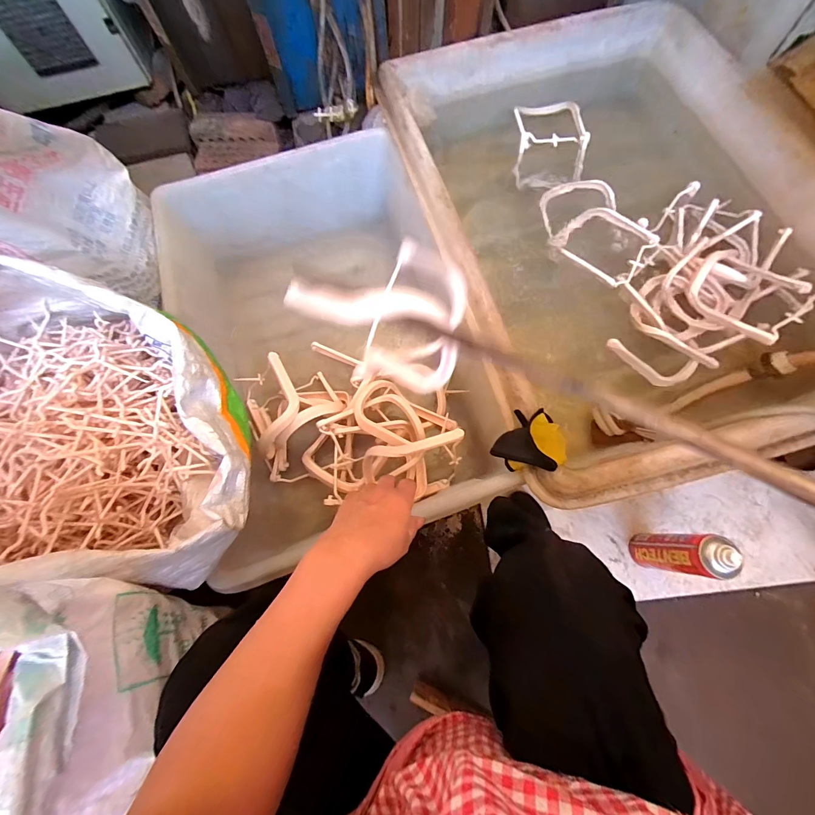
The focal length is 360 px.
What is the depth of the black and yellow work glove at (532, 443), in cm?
58.2
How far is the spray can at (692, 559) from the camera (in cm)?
64.6
